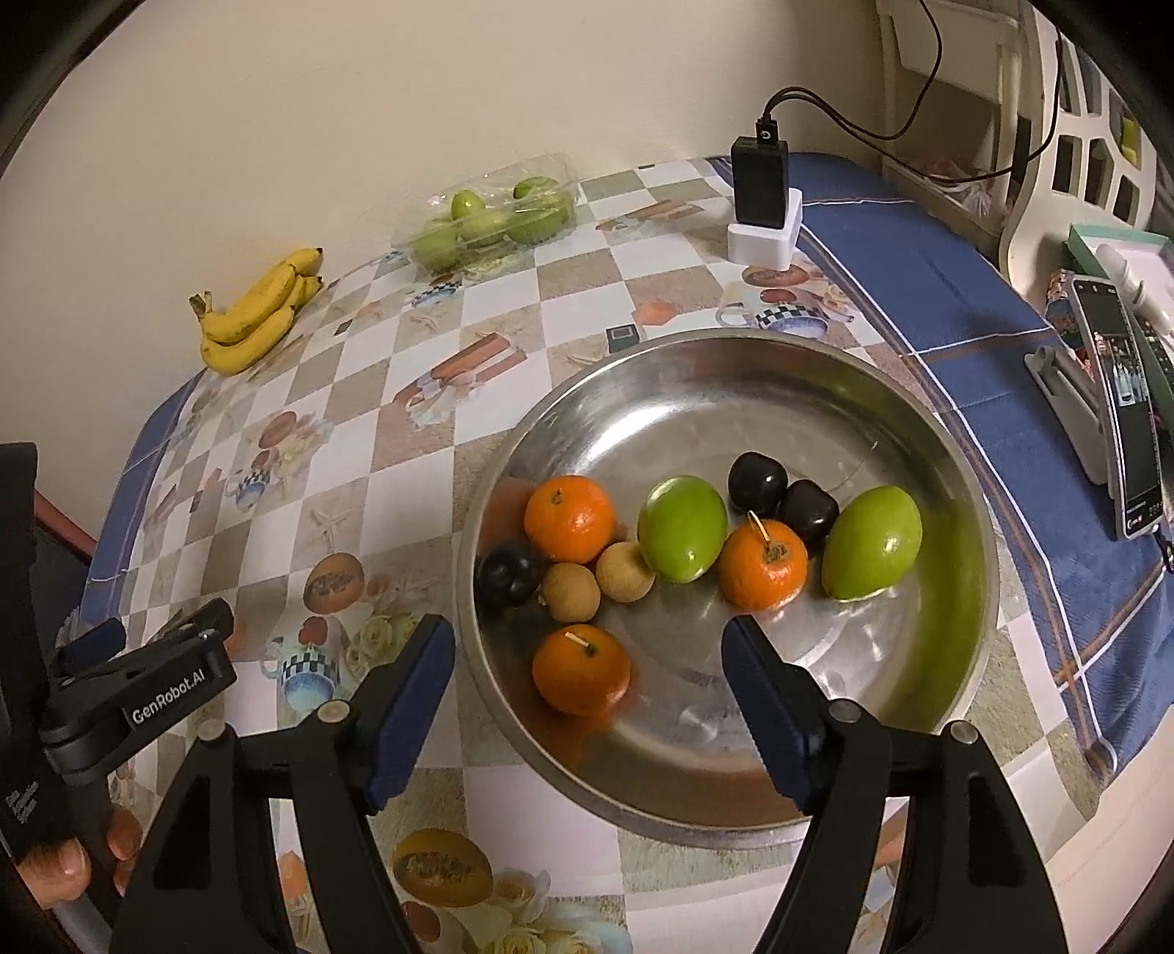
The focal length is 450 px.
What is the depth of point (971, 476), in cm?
14.8
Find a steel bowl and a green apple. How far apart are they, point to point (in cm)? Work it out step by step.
Steel bowl: pixel (674, 766), depth ~ 15.5 cm
Green apple: pixel (682, 525), depth ~ 16.5 cm
Offset in the image plane ~ 9.6 cm
Depth offset = 16.5 - 15.5 = 1.0 cm
Straight-line distance = sqrt(offset in the image plane**2 + depth offset**2) = sqrt(9.6**2 + 1.0**2) = 9.7 cm
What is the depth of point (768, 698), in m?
0.080
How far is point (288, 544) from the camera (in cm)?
27.3
